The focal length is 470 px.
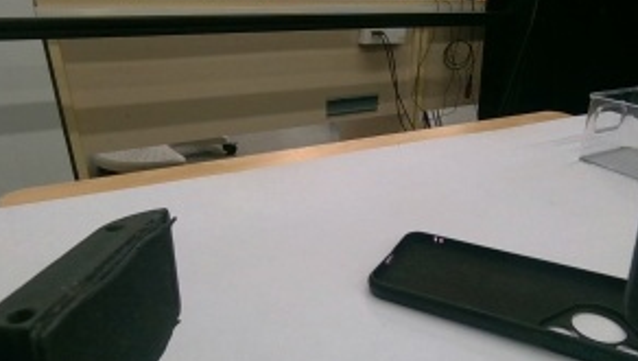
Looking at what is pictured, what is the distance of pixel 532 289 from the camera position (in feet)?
0.937

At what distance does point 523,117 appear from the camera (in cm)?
73.7

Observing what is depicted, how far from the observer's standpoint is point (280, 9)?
1.452 meters

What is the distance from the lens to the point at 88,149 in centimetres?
140.9

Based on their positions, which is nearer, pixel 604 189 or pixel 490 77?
pixel 604 189

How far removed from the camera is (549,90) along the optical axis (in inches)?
56.57

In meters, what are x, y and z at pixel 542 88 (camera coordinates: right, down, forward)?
(0.706, -0.289, 1.453)

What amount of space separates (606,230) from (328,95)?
1.362 meters

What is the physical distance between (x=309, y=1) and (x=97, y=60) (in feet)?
2.155

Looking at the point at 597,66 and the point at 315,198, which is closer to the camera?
the point at 315,198

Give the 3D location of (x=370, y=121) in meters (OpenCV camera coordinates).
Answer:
(0.195, -0.220, 1.776)

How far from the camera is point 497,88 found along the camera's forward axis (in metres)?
1.573

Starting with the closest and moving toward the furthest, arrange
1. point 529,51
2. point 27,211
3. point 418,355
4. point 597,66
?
point 418,355 < point 27,211 < point 597,66 < point 529,51

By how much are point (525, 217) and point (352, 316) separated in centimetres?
19.7

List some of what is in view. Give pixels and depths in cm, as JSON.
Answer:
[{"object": "black case", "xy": [510, 300], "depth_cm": 27.7}]

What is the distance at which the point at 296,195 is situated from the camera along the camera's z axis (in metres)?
0.424

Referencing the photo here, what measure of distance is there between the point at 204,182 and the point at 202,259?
138mm

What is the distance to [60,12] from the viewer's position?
48.15 inches
